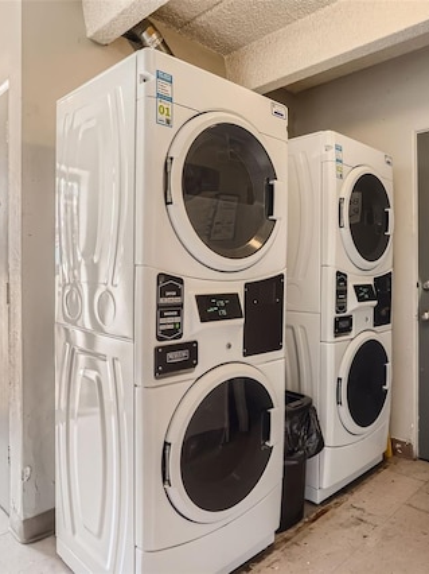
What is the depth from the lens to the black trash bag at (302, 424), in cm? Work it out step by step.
Edge pixels: (305, 395), (305, 458)
Real size across the view ≈ 30.6 cm
Size in pixels = 458 − 395 = 63 px
Focal length ≈ 430 px
Distance from the camera = focal length × real size / size in pixels = 430 × 30.6 / 63 = 208.9 cm
